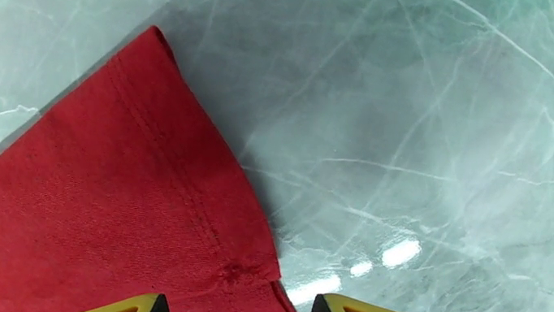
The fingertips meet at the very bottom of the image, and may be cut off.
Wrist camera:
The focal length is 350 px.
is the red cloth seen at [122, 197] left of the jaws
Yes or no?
yes
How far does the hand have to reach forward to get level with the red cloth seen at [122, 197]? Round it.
4 cm
